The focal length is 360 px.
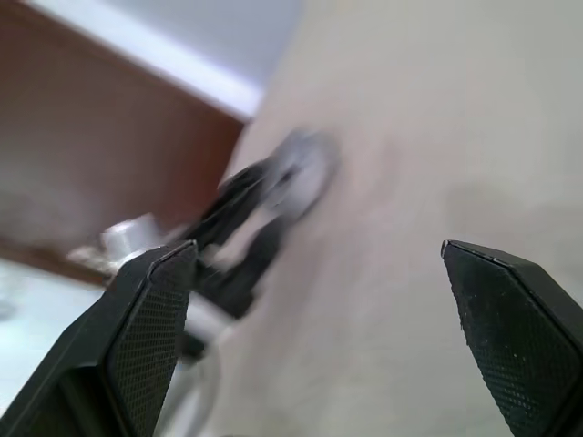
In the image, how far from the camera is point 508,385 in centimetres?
7.3

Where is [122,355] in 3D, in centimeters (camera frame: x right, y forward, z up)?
(-2.8, 6.0, -2.3)

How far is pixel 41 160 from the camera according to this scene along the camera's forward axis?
0.927 meters

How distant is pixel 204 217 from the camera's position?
0.236 m

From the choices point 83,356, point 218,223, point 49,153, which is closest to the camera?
point 83,356

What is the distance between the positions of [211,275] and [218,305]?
0.019 metres

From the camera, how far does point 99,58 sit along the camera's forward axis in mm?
937

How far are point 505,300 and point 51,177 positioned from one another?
109.5 cm

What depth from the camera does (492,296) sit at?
0.079 m

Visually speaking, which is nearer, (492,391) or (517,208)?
(492,391)

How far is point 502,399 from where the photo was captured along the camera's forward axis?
76 millimetres

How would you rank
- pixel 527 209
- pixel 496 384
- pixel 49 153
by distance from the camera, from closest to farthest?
pixel 496 384, pixel 527 209, pixel 49 153

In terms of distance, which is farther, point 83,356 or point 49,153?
point 49,153

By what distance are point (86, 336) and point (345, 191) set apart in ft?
0.767

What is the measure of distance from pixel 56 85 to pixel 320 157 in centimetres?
91.8

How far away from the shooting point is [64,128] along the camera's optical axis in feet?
3.046

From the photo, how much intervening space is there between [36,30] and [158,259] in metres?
1.112

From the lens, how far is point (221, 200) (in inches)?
9.34

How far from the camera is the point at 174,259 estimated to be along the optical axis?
0.086 meters

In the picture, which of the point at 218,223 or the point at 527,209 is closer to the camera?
the point at 527,209

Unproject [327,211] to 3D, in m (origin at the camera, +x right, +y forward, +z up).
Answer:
(0.033, 0.287, 0.005)

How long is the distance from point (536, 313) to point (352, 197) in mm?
202

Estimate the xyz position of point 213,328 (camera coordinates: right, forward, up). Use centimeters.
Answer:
(-4.5, 22.3, -6.8)
